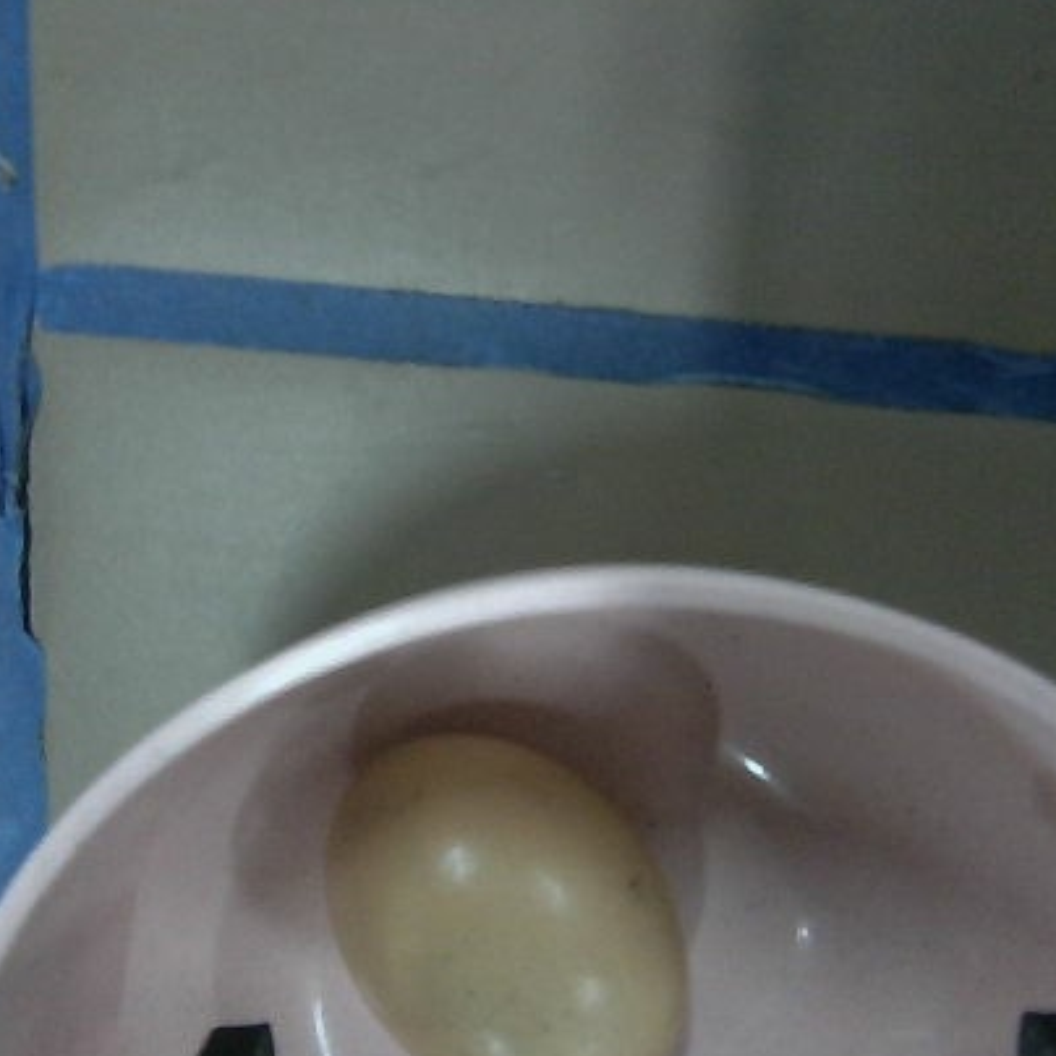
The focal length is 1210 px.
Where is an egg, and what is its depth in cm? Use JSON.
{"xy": [497, 900], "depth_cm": 16.1}
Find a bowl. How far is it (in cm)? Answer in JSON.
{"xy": [916, 848], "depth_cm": 17.3}
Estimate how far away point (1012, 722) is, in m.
0.152
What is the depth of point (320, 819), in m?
0.175
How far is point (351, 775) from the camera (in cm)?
17.3
